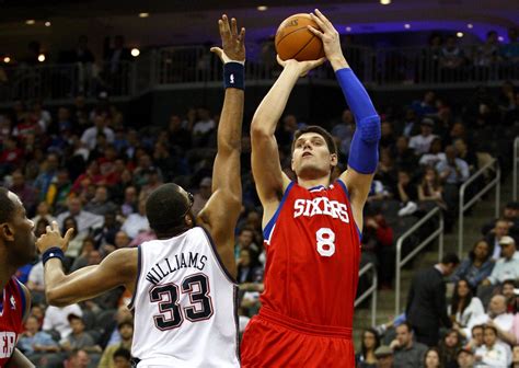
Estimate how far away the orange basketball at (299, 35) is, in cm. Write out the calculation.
Endpoints: (274, 42), (322, 43)
Physical size ≈ 25.8 cm
Size in pixels = √((322 − 274)² + (43 − 42)²) = 48 px
Focal length ≈ 1200 px
Distance = focal length × physical size / size in pixels = 1200 × 25.8 / 48 = 645.0 cm
